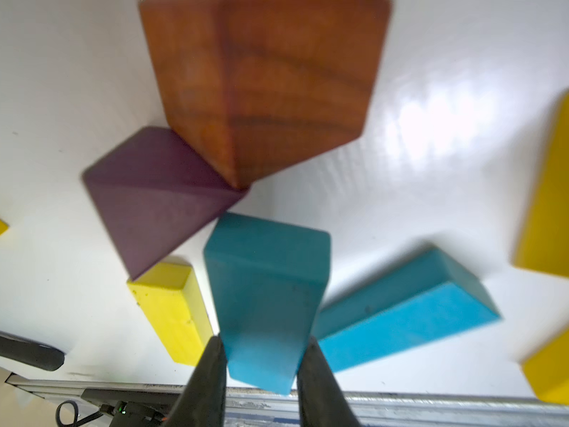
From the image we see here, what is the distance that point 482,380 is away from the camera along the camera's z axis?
5.93 inches

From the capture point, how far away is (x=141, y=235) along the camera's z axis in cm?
6.1

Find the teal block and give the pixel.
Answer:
[265, 295]

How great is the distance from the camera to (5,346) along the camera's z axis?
216 millimetres

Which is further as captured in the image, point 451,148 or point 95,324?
point 95,324

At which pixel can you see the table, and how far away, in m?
(421, 122), 0.066 m

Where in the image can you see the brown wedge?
[262,88]

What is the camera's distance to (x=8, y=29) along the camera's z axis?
0.194ft

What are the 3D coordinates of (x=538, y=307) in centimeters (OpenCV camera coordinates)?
(10.1, 3.5, 10.7)

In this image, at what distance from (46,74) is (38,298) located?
0.585ft

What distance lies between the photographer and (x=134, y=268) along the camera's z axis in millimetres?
70

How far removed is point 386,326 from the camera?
0.10 meters

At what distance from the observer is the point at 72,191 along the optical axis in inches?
3.68

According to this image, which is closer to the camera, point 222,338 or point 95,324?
point 222,338

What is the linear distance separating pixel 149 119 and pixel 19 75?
4.2 cm

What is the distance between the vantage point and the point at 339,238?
0.10m

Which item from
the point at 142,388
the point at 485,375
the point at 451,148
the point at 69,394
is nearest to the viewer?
the point at 451,148

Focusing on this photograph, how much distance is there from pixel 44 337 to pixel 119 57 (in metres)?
0.29

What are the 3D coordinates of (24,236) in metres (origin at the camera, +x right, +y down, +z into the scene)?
(-0.142, 0.011, 0.116)

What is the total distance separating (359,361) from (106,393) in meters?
0.35
